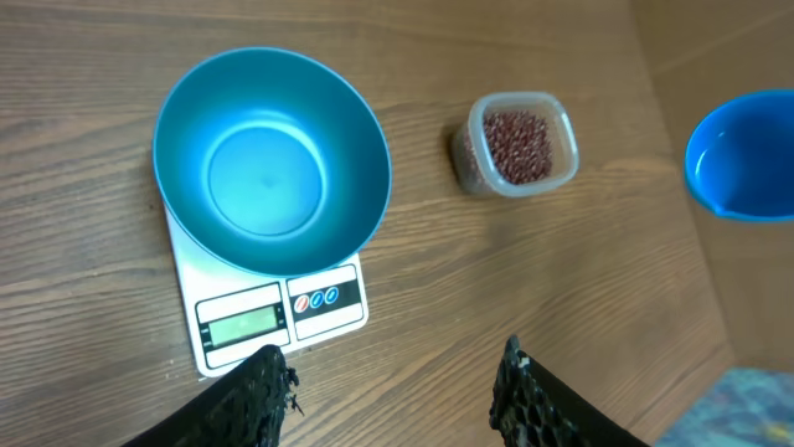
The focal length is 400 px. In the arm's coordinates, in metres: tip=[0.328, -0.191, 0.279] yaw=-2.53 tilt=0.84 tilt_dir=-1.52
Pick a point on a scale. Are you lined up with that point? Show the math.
Scale: at (252, 311)
Spot straight below the gripper: (225, 331)
Offset right in the image ≈ 0.020 m
Offset up in the image ≈ 0.016 m
Image right, in the arm's axes = (cos(yaw), sin(yaw)) = (cos(-2.53), sin(-2.53)) = (-0.819, -0.574)
Image up, in the arm's axes = (-sin(yaw), cos(yaw)) = (0.574, -0.819)
Move = offset right * image right + offset up * image up = 0.020 * (-0.819, -0.574) + 0.016 * (0.574, -0.819) = (-0.007, -0.025) m
Target = tip + move = (0.328, -0.191) + (-0.007, -0.025) = (0.321, -0.216) m
Length of the move = sqrt((-0.007)^2 + (-0.025)^2) = 0.026 m
Lined up (within 0.02 m)? 0.026 >= 0.02, so no
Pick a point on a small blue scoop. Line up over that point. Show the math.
Small blue scoop: at (740, 148)
Spot straight below the gripper: (225, 331)
Offset right in the image ≈ 0.294 m
Offset up in the image ≈ 0.130 m
Image right, in the arm's axes = (cos(yaw), sin(yaw)) = (cos(-2.53), sin(-2.53)) = (-0.819, -0.574)
Image up, in the arm's axes = (-sin(yaw), cos(yaw)) = (0.574, -0.819)
Move = offset right * image right + offset up * image up = 0.294 * (-0.819, -0.574) + 0.130 * (0.574, -0.819) = (-0.166, -0.275) m
Target = tip + move = (0.328, -0.191) + (-0.166, -0.275) = (0.162, -0.466) m
Length of the move = sqrt((-0.166)^2 + (-0.275)^2) = 0.321 m
Already lined up (within 0.02 m)? 0.321 >= 0.02, so no
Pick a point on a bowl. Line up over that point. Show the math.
Bowl: at (271, 149)
Spot straight below the gripper: (225, 331)
Offset right in the image ≈ 0.018 m
Offset up in the image ≈ 0.149 m
Image right, in the arm's axes = (cos(yaw), sin(yaw)) = (cos(-2.53), sin(-2.53)) = (-0.819, -0.574)
Image up, in the arm's axes = (-sin(yaw), cos(yaw)) = (0.574, -0.819)
Move = offset right * image right + offset up * image up = 0.018 * (-0.819, -0.574) + 0.149 * (0.574, -0.819) = (0.071, -0.132) m
Target = tip + move = (0.328, -0.191) + (0.071, -0.132) = (0.399, -0.323) m
Length of the move = sqrt(0.071^2 + (-0.132)^2) = 0.150 m
Already lined up (within 0.02 m)? 0.150 >= 0.02, so no
